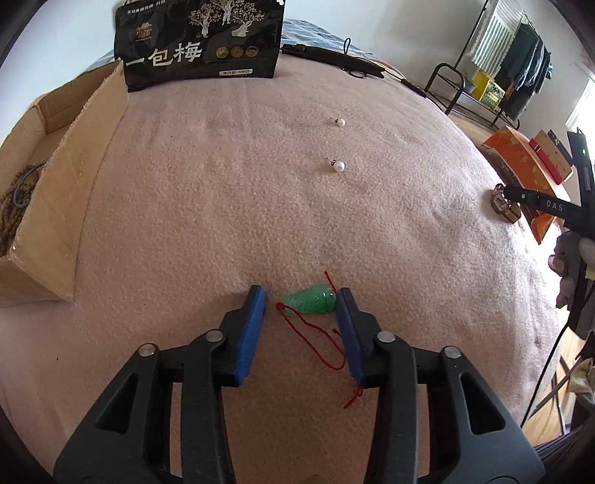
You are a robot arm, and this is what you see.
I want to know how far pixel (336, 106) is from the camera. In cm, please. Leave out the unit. 24.5
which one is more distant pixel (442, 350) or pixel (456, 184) pixel (456, 184)
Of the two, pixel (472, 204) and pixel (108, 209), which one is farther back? pixel (472, 204)
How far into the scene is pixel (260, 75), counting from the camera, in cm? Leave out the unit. 26.8
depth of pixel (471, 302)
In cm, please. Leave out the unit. 14.2
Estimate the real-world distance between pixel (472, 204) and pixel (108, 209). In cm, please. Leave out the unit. 34.9
